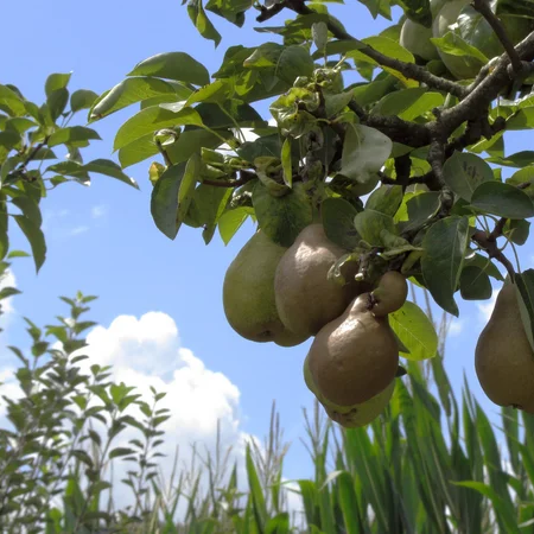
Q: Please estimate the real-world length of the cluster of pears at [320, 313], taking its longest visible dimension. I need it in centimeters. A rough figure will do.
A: 15 centimetres.
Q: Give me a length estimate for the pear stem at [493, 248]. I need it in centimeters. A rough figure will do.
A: 4 centimetres.
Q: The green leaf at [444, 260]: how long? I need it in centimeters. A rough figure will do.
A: 6 centimetres.
